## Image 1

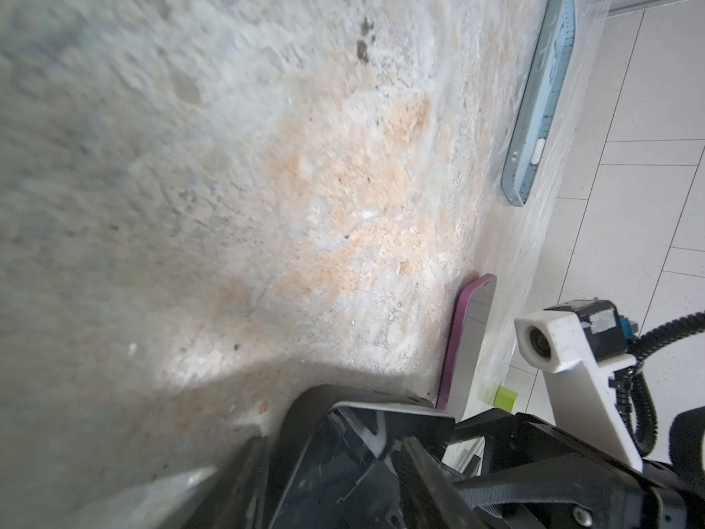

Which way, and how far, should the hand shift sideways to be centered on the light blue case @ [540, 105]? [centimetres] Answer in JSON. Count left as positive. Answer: {"left_cm": -17.0}
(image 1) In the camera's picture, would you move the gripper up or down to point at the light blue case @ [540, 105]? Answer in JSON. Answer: {"result": "up"}
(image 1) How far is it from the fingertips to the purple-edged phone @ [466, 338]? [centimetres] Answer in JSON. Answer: {"result_cm": 17.8}
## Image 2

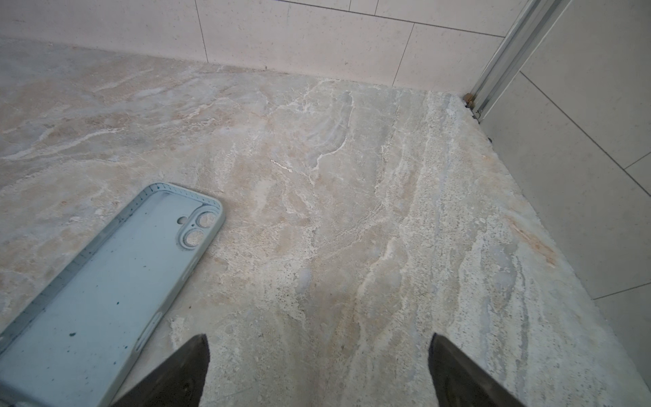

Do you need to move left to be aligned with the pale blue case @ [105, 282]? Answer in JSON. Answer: {"result": true}
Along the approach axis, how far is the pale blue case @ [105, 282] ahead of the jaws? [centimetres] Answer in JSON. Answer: {"result_cm": 6.5}
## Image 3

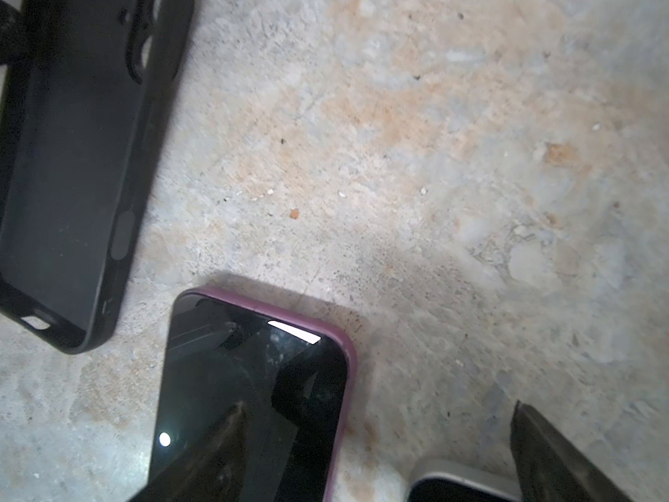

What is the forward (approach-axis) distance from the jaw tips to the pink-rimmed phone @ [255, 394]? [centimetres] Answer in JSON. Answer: {"result_cm": 1.4}
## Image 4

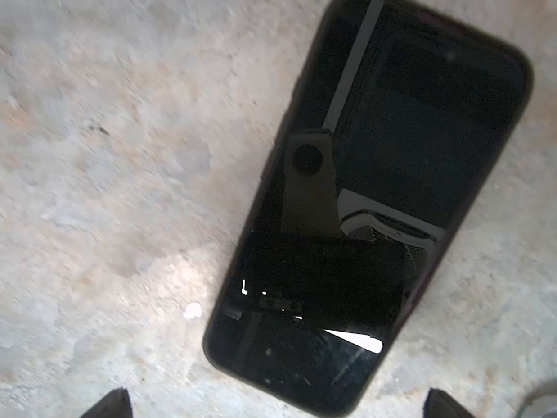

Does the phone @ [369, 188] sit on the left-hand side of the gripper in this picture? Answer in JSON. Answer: {"result": false}
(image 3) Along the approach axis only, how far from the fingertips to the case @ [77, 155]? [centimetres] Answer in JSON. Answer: {"result_cm": 7.4}
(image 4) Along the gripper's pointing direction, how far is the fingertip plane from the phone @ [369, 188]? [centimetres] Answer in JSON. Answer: {"result_cm": 4.9}
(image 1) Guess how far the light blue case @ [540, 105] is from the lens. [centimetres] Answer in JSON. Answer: {"result_cm": 23.8}
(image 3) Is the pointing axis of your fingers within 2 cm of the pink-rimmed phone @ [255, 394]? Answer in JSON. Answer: {"result": false}
